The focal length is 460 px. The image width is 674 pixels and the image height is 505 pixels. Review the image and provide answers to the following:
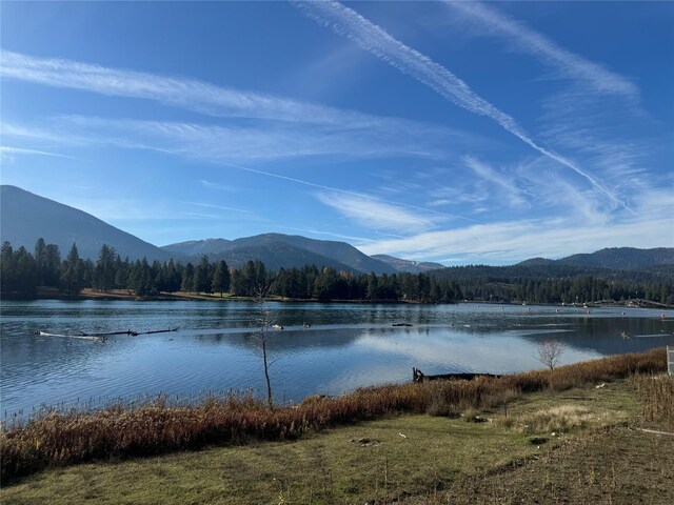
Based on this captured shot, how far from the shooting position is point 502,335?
3046 inches

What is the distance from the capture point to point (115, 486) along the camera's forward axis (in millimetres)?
9195

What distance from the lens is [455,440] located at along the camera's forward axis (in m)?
13.4

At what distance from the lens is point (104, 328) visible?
65.1m

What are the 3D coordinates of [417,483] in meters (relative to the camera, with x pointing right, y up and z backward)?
(1.65, -4.72, -9.46)

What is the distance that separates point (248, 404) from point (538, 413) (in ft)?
36.2

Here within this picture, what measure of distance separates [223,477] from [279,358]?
117ft

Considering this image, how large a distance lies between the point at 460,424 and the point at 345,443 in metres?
5.17

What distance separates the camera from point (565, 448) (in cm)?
1188

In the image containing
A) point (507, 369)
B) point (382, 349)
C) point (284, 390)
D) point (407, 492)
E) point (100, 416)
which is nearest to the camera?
point (407, 492)

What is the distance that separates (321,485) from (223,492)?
74.9 inches

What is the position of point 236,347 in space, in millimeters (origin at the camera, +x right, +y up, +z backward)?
(-11169, -10584, -51406)

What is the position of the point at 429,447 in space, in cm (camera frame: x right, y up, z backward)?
(248, -525, -1244)

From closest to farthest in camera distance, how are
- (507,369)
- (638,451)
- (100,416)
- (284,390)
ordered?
(638,451), (100,416), (284,390), (507,369)

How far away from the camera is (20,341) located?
47.8m

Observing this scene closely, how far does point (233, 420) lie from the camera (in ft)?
46.6

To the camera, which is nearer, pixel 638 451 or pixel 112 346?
pixel 638 451

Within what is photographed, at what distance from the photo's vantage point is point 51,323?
215ft

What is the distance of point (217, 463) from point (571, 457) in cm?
843

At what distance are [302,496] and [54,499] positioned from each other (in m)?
4.56

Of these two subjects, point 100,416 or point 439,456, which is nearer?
point 439,456

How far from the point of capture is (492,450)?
472 inches
